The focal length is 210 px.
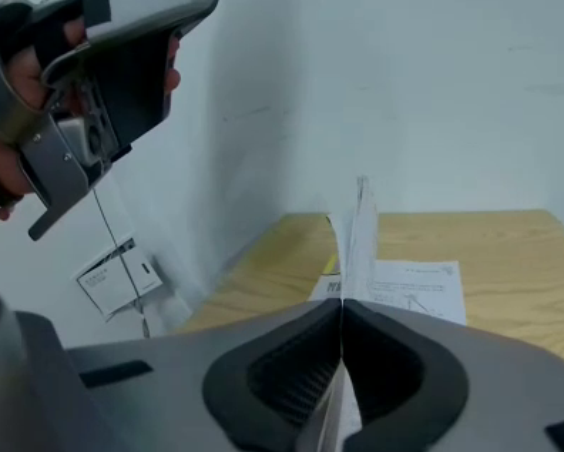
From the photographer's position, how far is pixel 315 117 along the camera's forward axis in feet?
1.268

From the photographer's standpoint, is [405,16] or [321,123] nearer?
[405,16]

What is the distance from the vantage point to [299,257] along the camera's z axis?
1.278 feet

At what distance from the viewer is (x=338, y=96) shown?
0.342m

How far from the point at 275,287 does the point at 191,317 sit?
139 millimetres

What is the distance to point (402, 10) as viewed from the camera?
203 millimetres

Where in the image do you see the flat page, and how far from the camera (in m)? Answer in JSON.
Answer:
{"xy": [415, 290], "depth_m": 0.232}

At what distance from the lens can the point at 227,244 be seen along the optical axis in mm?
740

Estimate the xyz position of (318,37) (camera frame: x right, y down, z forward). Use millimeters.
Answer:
(46, -335, 297)

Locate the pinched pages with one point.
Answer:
(359, 226)

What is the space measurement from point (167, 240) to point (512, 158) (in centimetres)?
117.0

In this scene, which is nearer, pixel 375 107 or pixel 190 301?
pixel 375 107

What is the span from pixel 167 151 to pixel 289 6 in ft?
1.790

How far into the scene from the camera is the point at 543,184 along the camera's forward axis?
211 mm

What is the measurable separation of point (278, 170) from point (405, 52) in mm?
358

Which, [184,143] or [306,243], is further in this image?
[184,143]

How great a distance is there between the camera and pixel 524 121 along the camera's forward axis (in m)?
0.187

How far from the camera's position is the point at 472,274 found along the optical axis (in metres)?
0.218

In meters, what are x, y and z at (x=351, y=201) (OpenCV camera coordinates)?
(0.148, -0.051, 0.448)
